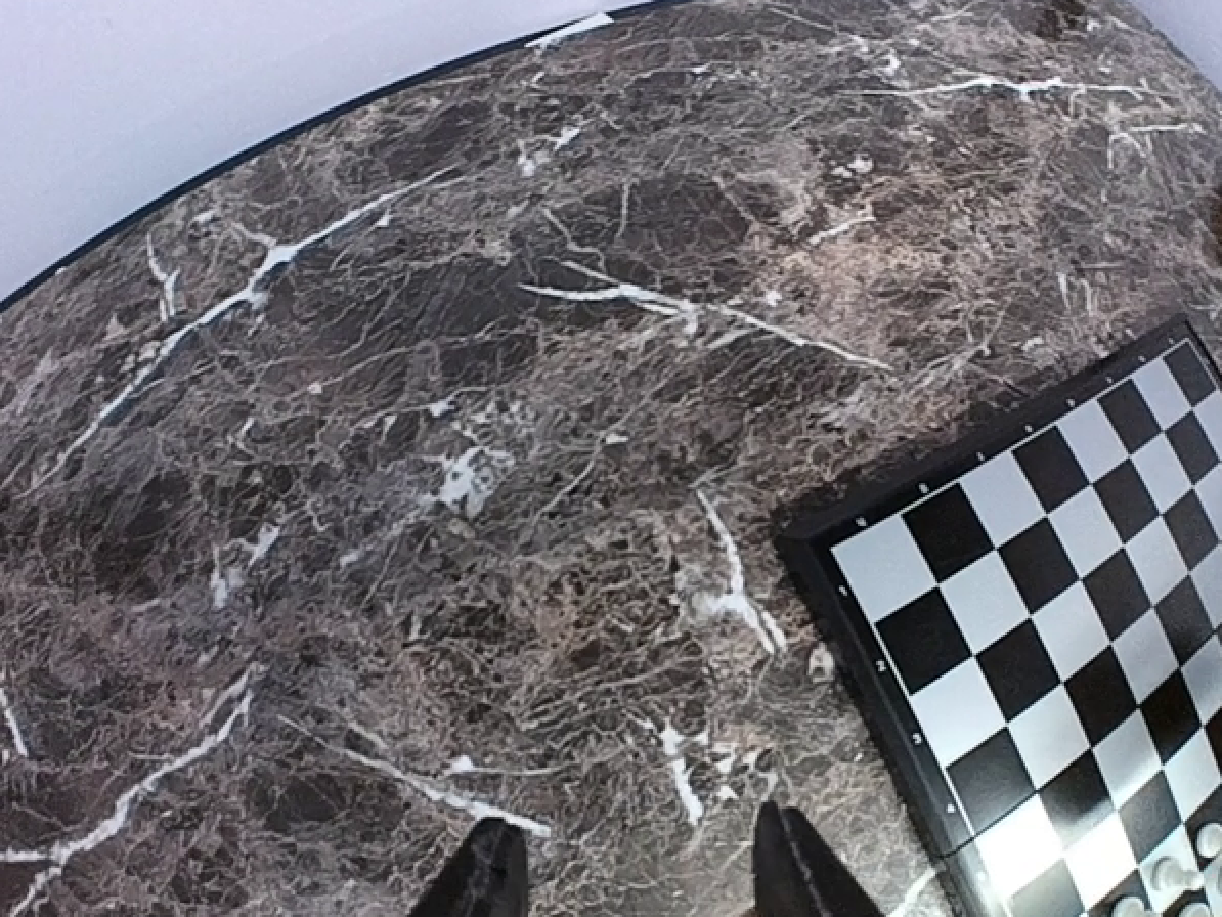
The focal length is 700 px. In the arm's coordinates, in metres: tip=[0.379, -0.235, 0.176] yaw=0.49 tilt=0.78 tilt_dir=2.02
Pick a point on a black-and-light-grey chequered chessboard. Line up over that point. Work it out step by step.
Black-and-light-grey chequered chessboard: at (1055, 613)
Where the gripper would land: (621, 772)
Gap right in the image ≈ 0.178 m
Gap up in the image ≈ 0.049 m
Image right, in the arm's axes = (cos(yaw), sin(yaw)) = (cos(0.49), sin(0.49)) = (0.882, 0.471)
Image up, in the arm's axes = (-sin(yaw), cos(yaw)) = (-0.471, 0.882)
Move = gap right × image right + gap up × image up = 0.178 × (0.882, 0.471) + 0.049 × (-0.471, 0.882) = (0.134, 0.127) m
New position = tip + move = (0.379, -0.235) + (0.134, 0.127) = (0.513, -0.108) m
Distance to move = √(0.134² + 0.127²) = 0.185 m
Already lined up (within 0.02 m)? 0.185 ≥ 0.02, so no
